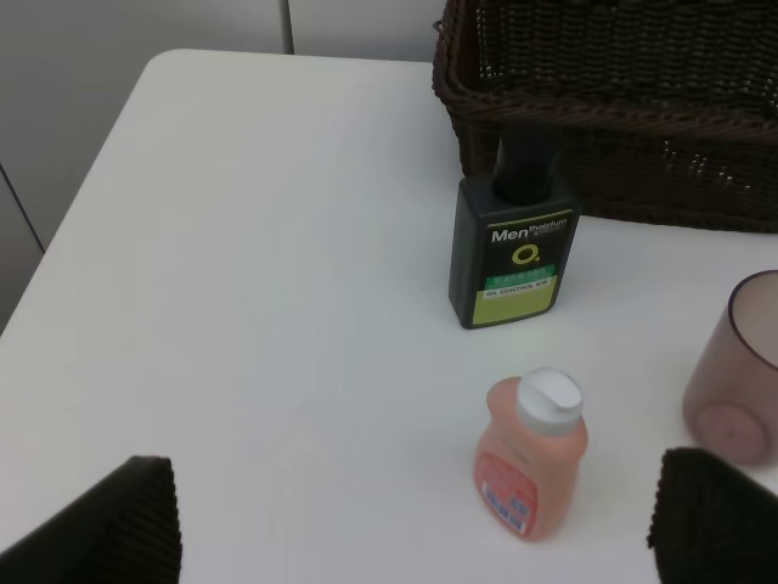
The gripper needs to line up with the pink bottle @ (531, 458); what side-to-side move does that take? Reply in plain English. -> The side offset from the fingertips to the pink bottle @ (531, 458) works out to 6.1cm to the right.
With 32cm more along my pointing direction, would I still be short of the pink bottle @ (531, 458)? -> No
